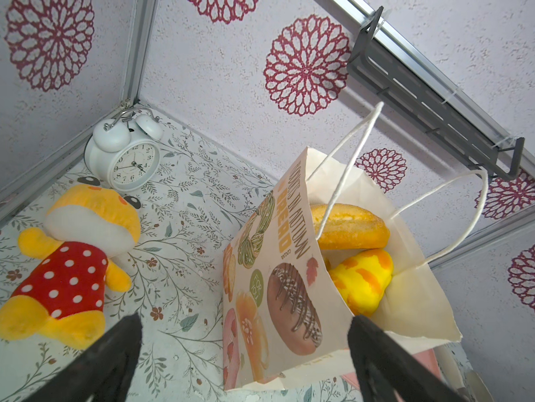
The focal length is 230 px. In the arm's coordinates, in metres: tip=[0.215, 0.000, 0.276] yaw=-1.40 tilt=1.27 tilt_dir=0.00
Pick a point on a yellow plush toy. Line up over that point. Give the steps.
Yellow plush toy: at (75, 265)
Where the gripper would land: (134, 396)
Offset right in the picture ≈ -0.107 m
Offset up in the picture ≈ 0.104 m
Picture right, in the arm's axes = (cos(yaw), sin(yaw)) = (cos(-1.40), sin(-1.40)) = (0.170, -0.985)
Picture up, in the arm's axes = (-sin(yaw), cos(yaw)) = (0.985, 0.170)
Move = offset right × picture right + offset up × picture up = -0.107 × (0.170, -0.985) + 0.104 × (0.985, 0.170) = (0.084, 0.123) m
New position = tip + move = (0.215, 0.000) + (0.084, 0.123) = (0.299, 0.123) m
Length of the move = √(0.084² + 0.123²) = 0.149 m
Lined up already (within 0.02 m)? 0.149 ≥ 0.02, so no
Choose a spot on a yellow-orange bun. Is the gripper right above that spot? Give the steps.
Yellow-orange bun: at (363, 278)
Where the gripper would land: (134, 396)
Offset right in the picture ≈ 0.182 m
Offset up in the picture ≈ 0.082 m
Picture right, in the arm's axes = (cos(yaw), sin(yaw)) = (cos(-1.40), sin(-1.40)) = (0.170, -0.985)
Picture up, in the arm's axes = (-sin(yaw), cos(yaw)) = (0.985, 0.170)
Move = offset right × picture right + offset up × picture up = 0.182 × (0.170, -0.985) + 0.082 × (0.985, 0.170) = (0.112, -0.165) m
New position = tip + move = (0.215, 0.000) + (0.112, -0.165) = (0.327, -0.165) m
Length of the move = √(0.112² + (-0.165)²) = 0.199 m
Lined up (within 0.02 m)? 0.199 ≥ 0.02, so no
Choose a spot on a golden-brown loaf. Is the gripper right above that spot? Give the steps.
Golden-brown loaf: at (349, 226)
Where the gripper would land: (134, 396)
Offset right in the picture ≈ 0.172 m
Offset up in the picture ≈ 0.138 m
Picture right, in the arm's axes = (cos(yaw), sin(yaw)) = (cos(-1.40), sin(-1.40)) = (0.170, -0.985)
Picture up, in the arm's axes = (-sin(yaw), cos(yaw)) = (0.985, 0.170)
Move = offset right × picture right + offset up × picture up = 0.172 × (0.170, -0.985) + 0.138 × (0.985, 0.170) = (0.165, -0.146) m
New position = tip + move = (0.215, 0.000) + (0.165, -0.146) = (0.380, -0.146) m
Length of the move = √(0.165² + (-0.146)²) = 0.220 m
Lined up (within 0.02 m)? 0.220 ≥ 0.02, so no
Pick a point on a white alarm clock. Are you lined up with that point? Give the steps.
White alarm clock: at (127, 160)
Where the gripper would land: (134, 396)
Offset right in the picture ≈ -0.108 m
Offset up in the picture ≈ 0.279 m
Picture right, in the arm's axes = (cos(yaw), sin(yaw)) = (cos(-1.40), sin(-1.40)) = (0.170, -0.985)
Picture up, in the arm's axes = (-sin(yaw), cos(yaw)) = (0.985, 0.170)
Move = offset right × picture right + offset up × picture up = -0.108 × (0.170, -0.985) + 0.279 × (0.985, 0.170) = (0.256, 0.154) m
New position = tip + move = (0.215, 0.000) + (0.256, 0.154) = (0.471, 0.154) m
Length of the move = √(0.256² + 0.154²) = 0.299 m
Lined up (within 0.02 m)? 0.299 ≥ 0.02, so no
